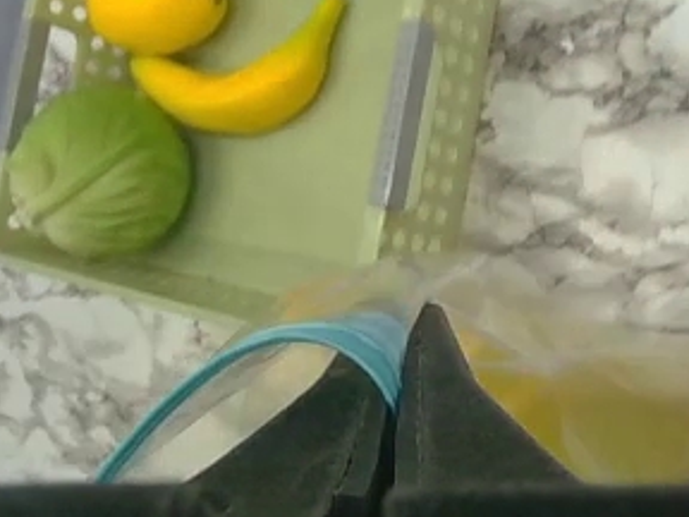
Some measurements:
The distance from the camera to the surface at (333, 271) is 0.51 m.
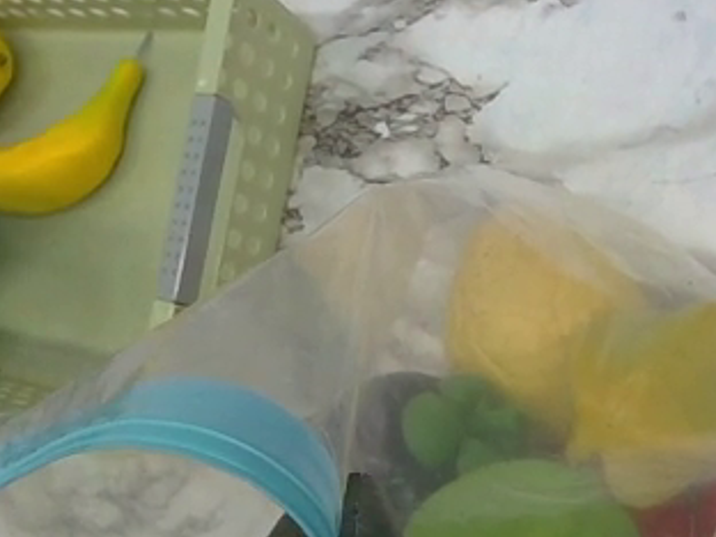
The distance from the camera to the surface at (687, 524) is 0.26 m.
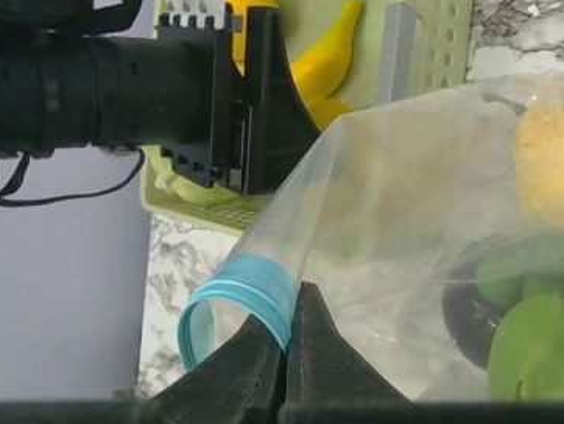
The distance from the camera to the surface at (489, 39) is 0.37 m.
